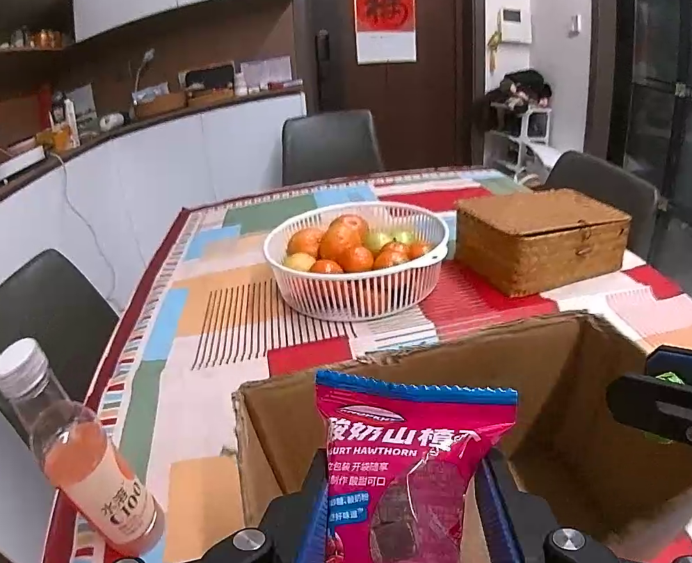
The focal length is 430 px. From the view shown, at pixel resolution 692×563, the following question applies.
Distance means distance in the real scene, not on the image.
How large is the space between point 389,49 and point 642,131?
1381 millimetres

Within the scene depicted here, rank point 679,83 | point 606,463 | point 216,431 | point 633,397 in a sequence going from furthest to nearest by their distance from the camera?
point 679,83 → point 216,431 → point 606,463 → point 633,397

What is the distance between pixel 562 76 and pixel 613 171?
1.410m

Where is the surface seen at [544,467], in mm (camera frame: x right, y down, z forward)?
(160, 148, 296)

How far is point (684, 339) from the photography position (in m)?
0.424

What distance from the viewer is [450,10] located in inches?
81.24

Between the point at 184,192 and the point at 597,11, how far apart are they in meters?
2.025

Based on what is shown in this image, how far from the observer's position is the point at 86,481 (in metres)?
0.237

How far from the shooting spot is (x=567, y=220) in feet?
1.790

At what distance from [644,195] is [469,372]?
69.1 cm

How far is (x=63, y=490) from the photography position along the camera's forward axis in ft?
0.765

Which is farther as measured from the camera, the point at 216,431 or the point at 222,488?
the point at 216,431

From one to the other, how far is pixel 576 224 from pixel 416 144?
80.71 inches

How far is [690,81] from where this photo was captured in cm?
110.2

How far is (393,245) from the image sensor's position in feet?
1.860

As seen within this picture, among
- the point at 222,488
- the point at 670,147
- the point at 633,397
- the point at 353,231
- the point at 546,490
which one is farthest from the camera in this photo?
the point at 670,147

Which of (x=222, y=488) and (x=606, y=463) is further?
(x=222, y=488)

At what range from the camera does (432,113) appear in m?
2.356

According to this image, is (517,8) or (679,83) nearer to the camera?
(679,83)

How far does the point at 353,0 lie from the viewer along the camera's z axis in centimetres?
198.2

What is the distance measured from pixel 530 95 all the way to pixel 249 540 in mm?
2357

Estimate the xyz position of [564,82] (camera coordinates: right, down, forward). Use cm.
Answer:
(103.7, -105.5, 179.4)

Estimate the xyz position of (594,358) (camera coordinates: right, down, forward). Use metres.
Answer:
(0.167, 0.048, 0.250)
